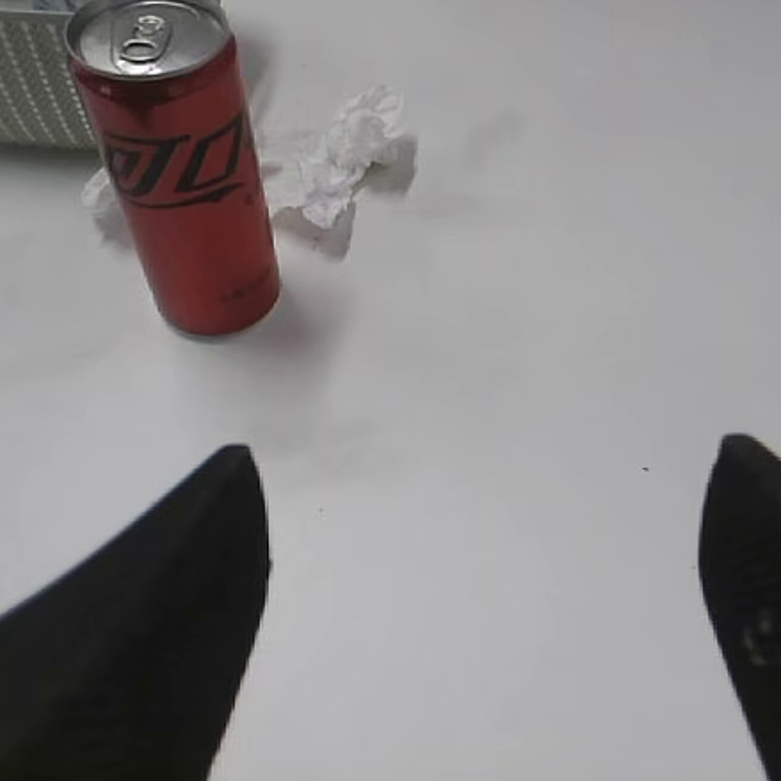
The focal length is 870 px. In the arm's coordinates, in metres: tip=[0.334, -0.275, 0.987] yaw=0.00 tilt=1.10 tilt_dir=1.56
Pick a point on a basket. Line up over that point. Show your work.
Basket: pixel (36, 70)
Going straight down, the gripper lands: below the image
Gap right in the image: about -0.202 m
Gap up in the image: about 0.295 m
Image right, in the arm's axes = (cos(yaw), sin(yaw)) = (cos(0.00), sin(0.00)) = (1.000, 0.000)
Image up, in the arm's axes = (-sin(yaw), cos(yaw)) = (0.000, 1.000)
Move = gap right * image right + gap up * image up = -0.202 * (1.000, 0.000) + 0.295 * (0.000, 1.000) = (-0.202, 0.295) m
Goal = tip + move = (0.334, -0.275) + (-0.202, 0.295) = (0.132, 0.020) m
Length of the move = sqrt((-0.202)^2 + 0.295^2) = 0.358 m
Lined up to begin with (within 0.02 m)? 0.358 >= 0.02, so no
